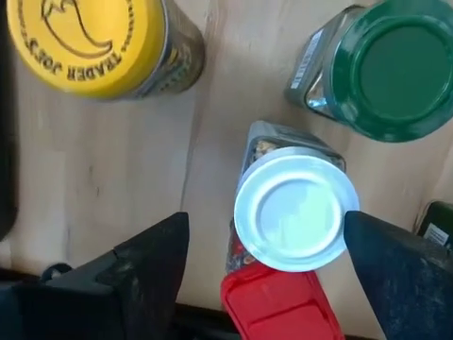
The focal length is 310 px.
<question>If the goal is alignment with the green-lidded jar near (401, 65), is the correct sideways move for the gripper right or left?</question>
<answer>right</answer>
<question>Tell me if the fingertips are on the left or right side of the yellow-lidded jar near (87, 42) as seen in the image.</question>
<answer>right</answer>
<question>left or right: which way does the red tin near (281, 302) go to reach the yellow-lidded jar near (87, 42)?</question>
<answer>left</answer>
